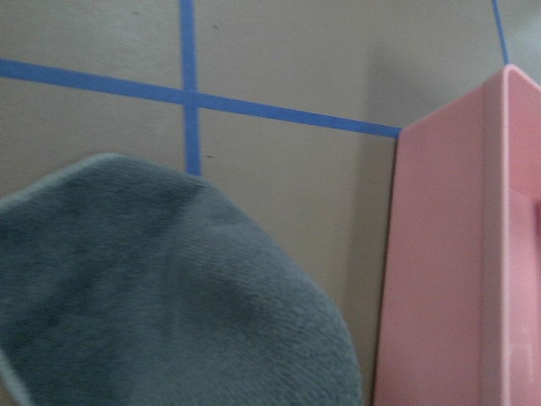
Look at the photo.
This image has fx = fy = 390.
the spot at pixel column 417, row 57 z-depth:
37.7 centimeters
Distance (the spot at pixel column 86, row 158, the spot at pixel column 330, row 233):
16.9 centimeters
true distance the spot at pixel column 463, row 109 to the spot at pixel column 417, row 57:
11.6 centimeters
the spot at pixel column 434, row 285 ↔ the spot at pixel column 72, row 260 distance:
22.1 centimeters
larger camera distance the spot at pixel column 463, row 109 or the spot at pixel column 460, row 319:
the spot at pixel column 463, row 109
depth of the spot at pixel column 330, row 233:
28.8 centimeters
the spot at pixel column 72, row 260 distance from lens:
19.8 centimeters
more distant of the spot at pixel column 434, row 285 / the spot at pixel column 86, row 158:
the spot at pixel column 434, row 285
